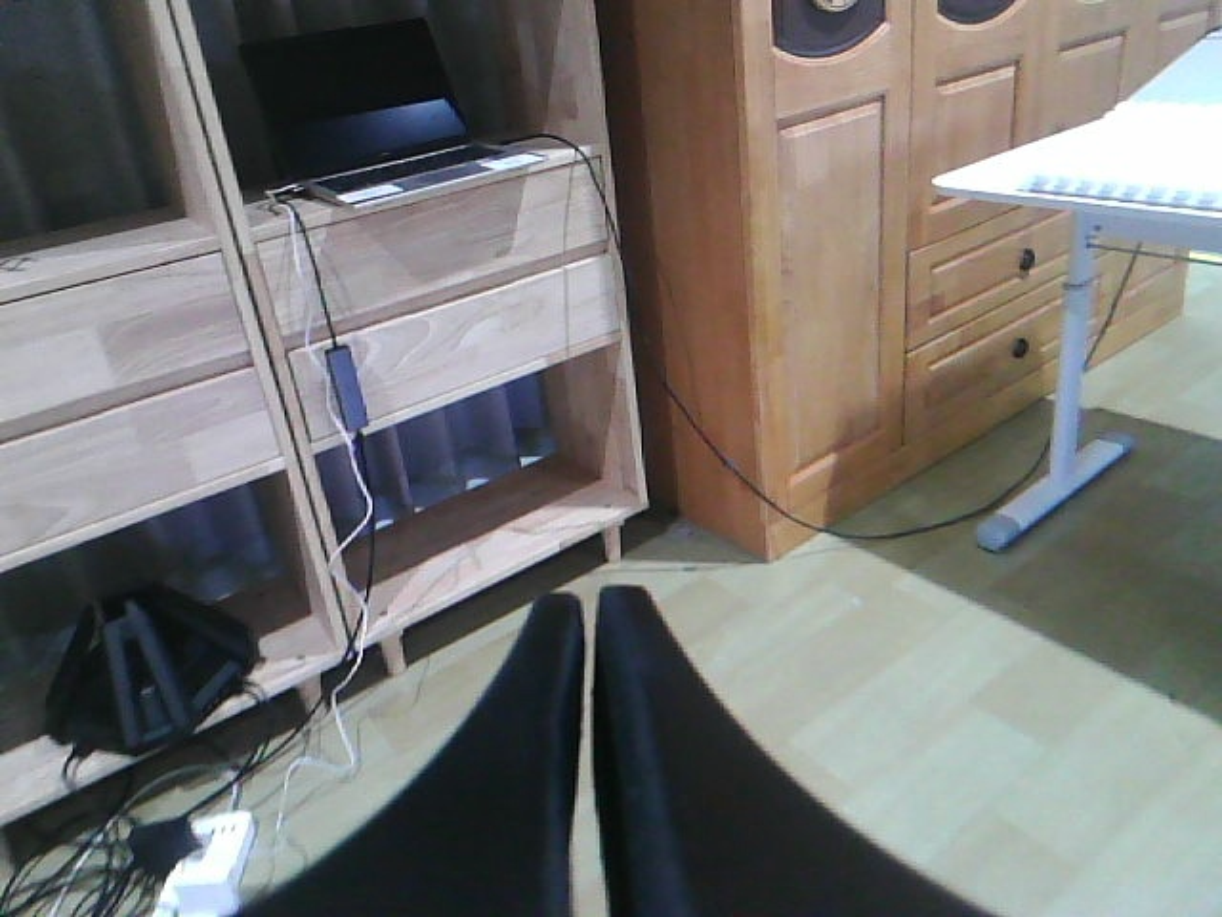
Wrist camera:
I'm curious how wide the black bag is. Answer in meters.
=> The physical width of the black bag comes out to 0.23 meters.
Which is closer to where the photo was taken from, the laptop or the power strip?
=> Of the laptop and the power strip, nearest the camera position is the power strip.
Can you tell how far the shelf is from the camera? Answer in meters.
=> The shelf lies at roughly 1.40 meters from the camera.
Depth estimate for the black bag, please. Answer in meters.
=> The image puts the black bag at a depth of 1.33 meters.
